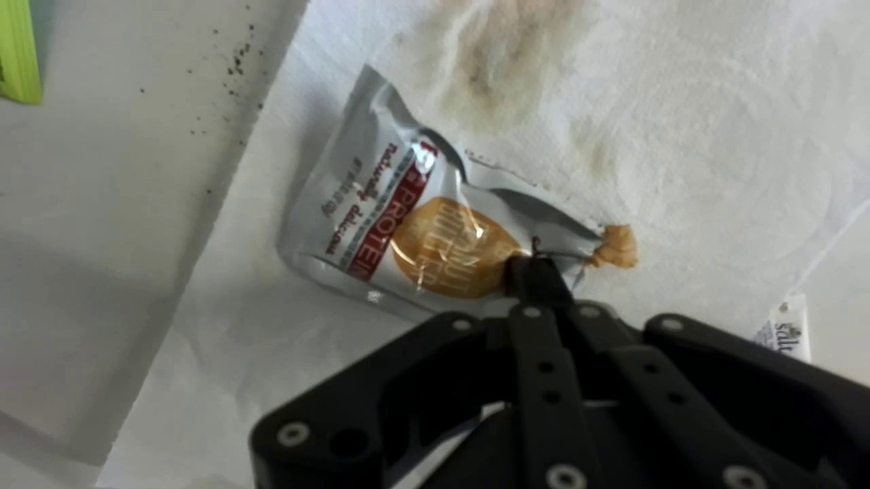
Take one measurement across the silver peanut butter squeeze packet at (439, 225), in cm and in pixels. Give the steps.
Physical size ≈ 5.4 cm
Endpoints: (389, 308), (479, 161)
Size in the image = √((479 − 389)² + (308 − 161)²) = 172 px
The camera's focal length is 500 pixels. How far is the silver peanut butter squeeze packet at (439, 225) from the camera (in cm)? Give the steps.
Distance = focal length × physical size ÷ size in the image = 500 × 5.4 ÷ 172 = 15.7 cm
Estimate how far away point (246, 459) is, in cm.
7.9
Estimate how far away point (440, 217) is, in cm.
14.9
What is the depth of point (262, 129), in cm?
16.2
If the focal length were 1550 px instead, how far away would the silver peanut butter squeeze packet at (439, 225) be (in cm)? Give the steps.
Distance = focal length × physical size ÷ size in the image = 1550 × 5.4 ÷ 172 = 48.7 cm
